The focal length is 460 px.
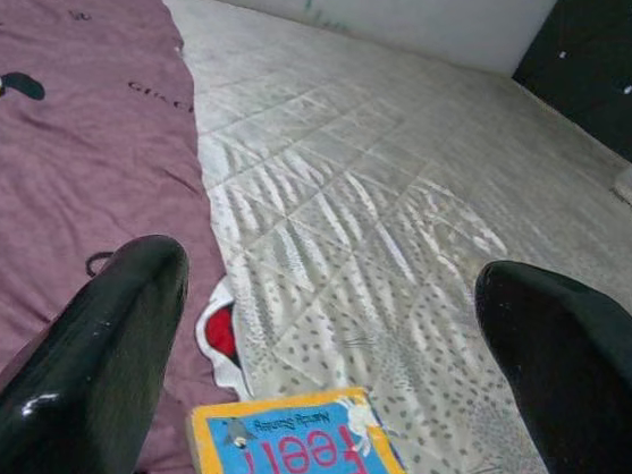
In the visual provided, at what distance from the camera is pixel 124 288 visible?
2.90 inches

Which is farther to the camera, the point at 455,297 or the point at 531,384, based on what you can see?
the point at 455,297

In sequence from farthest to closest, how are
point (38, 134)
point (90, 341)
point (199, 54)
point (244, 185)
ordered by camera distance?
point (199, 54), point (244, 185), point (38, 134), point (90, 341)

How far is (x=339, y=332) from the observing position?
48.0cm

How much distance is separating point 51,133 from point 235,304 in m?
0.316

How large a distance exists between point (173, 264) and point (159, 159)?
0.497 m

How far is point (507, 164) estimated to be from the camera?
1045 mm

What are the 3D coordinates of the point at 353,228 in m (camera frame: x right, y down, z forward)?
(0.051, -0.012, 0.635)

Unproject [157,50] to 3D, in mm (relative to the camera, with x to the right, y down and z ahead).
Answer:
(-278, -326, 798)

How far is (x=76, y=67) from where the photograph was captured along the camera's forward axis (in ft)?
2.201

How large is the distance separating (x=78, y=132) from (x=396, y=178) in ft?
1.612

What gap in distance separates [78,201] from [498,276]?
46.1cm

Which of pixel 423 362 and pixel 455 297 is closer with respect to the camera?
pixel 423 362

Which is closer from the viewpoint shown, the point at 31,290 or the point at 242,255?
the point at 31,290

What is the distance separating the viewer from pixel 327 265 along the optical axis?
0.556 m

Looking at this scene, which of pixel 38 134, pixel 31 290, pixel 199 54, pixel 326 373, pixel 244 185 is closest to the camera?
pixel 31 290

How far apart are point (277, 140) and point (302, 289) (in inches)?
13.20

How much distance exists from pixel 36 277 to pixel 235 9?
1119 mm

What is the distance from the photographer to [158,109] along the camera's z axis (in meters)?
0.665

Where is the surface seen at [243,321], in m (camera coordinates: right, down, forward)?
(-0.071, 0.083, 0.448)

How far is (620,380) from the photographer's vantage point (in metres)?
0.062

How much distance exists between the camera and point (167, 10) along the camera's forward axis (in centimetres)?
96.9

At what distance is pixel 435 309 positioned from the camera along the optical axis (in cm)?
56.0
